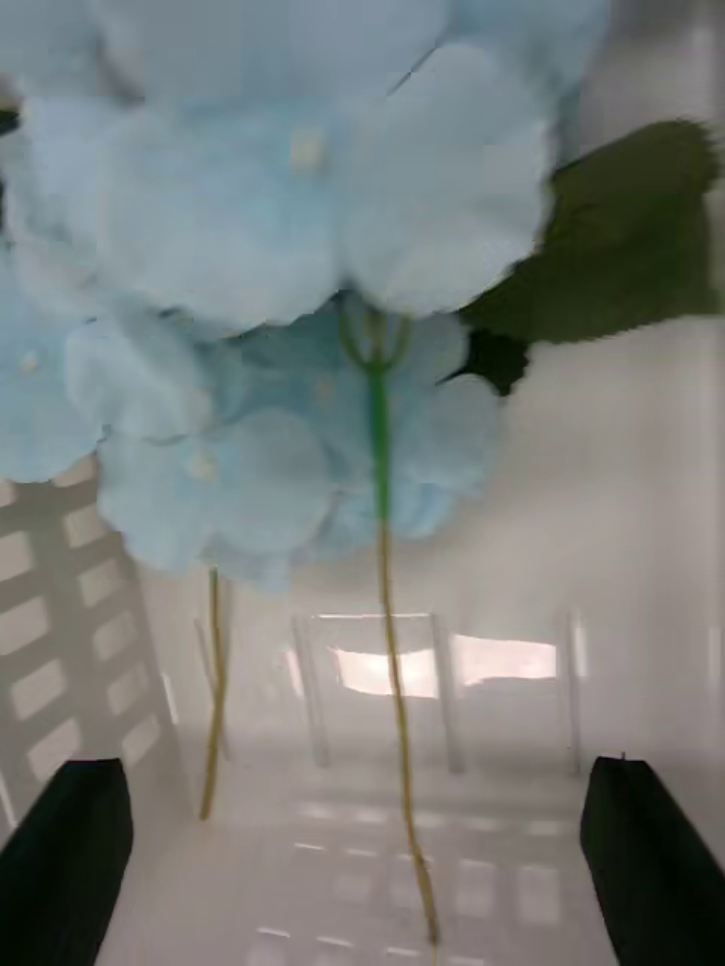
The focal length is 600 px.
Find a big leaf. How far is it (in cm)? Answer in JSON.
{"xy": [635, 230], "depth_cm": 17.6}
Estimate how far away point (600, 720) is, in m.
0.23
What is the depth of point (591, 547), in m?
0.21
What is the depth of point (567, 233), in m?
0.18
